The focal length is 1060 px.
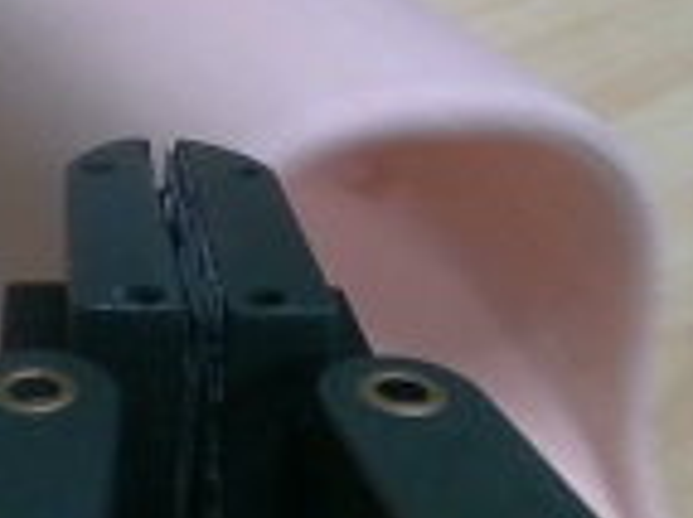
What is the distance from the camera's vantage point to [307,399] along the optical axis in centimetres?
7.9

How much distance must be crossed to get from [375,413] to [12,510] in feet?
0.088

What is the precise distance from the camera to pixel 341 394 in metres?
0.077

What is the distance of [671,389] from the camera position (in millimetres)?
239

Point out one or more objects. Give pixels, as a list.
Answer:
- table slide (205, 31)

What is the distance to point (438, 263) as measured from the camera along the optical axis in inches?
7.67

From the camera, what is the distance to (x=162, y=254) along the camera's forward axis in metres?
0.087

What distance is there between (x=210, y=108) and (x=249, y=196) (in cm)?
3.9

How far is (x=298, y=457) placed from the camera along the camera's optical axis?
0.267 ft

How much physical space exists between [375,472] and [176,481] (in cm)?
2.1

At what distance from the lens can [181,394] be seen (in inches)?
3.24

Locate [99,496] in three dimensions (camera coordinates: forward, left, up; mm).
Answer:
(63, 15, -15)

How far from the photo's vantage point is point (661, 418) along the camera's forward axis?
233 mm

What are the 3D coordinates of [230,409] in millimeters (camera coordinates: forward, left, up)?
(82, 9, -12)

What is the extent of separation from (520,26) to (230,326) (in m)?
0.217
